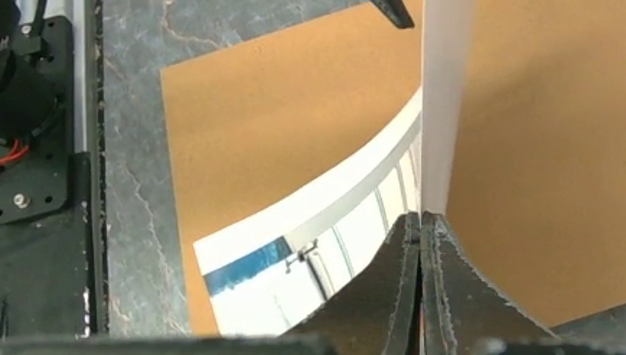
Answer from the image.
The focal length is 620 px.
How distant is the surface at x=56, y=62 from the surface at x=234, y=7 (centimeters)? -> 16.2 centimeters
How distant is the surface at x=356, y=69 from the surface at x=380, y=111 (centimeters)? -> 4.5 centimeters
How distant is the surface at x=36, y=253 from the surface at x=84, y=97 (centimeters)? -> 14.2 centimeters
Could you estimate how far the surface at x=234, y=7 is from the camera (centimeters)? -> 59.2 centimeters
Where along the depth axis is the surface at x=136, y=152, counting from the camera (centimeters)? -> 55.1 centimeters
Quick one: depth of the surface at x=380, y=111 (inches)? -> 19.5 inches
